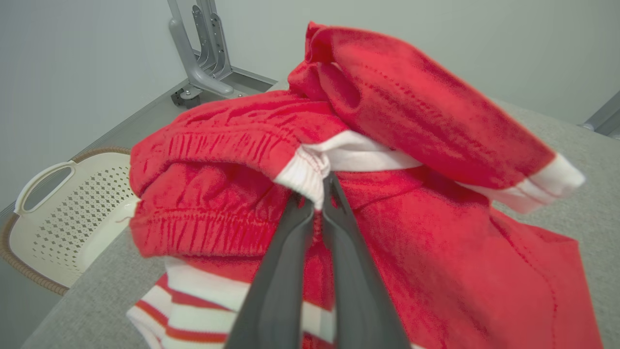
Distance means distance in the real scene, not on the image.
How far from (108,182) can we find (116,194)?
0.102 feet

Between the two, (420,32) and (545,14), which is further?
(420,32)

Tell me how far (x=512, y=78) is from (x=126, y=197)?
0.863 meters

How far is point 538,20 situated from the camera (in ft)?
1.278

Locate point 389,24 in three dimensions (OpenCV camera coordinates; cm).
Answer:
(17.4, -31.2, 51.1)

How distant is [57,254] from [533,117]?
742 mm

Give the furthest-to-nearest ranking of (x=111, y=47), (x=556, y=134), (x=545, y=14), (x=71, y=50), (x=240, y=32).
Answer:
(x=240, y=32), (x=111, y=47), (x=71, y=50), (x=545, y=14), (x=556, y=134)

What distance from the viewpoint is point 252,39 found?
708 millimetres

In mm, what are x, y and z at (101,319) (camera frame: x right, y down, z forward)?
(-119, 88, 128)

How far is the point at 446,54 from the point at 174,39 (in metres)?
0.669

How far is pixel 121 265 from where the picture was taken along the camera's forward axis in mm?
145

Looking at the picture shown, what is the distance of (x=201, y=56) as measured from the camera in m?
0.738

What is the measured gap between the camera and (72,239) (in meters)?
0.436

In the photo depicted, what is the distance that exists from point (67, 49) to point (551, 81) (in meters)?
0.937

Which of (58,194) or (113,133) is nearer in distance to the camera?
(58,194)

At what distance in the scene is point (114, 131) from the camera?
56.3 cm

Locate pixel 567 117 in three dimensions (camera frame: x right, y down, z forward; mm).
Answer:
(529, -102, 458)

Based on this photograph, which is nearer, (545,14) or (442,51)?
(545,14)

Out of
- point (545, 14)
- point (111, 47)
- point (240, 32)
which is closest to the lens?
point (545, 14)

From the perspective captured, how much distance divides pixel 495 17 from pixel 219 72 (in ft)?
2.525

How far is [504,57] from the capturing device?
0.450 metres

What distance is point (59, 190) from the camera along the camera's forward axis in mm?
412

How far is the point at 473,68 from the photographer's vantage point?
1.600 ft
